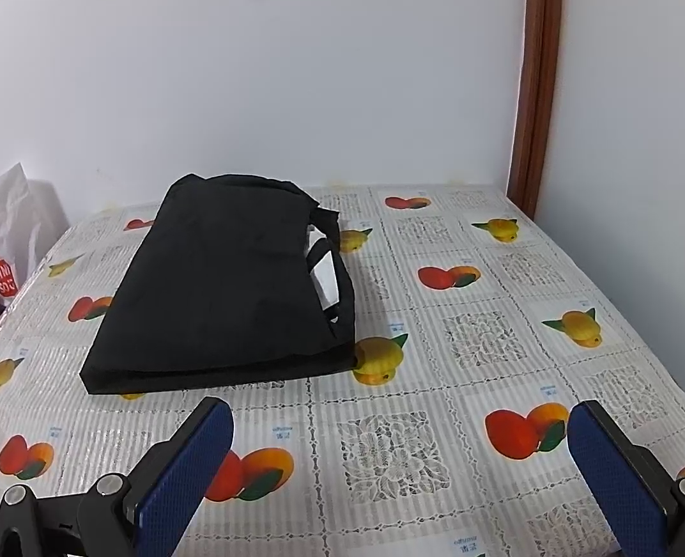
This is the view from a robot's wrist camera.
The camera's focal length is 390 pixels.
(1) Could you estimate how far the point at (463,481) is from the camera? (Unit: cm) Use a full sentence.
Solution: In camera coordinates, the point at (463,481) has a depth of 26.6 centimetres.
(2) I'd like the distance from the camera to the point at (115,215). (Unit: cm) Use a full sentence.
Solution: In this image, the depth of the point at (115,215) is roughly 70.8 centimetres.
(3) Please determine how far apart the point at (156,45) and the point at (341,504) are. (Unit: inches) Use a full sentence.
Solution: The distance separating the point at (156,45) and the point at (341,504) is roughly 29.0 inches.
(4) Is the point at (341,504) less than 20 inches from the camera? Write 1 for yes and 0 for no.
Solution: 1
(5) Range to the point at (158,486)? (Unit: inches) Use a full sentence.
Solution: The point at (158,486) is at a depth of 2.8 inches.
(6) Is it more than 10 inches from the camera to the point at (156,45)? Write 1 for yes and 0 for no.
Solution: 1
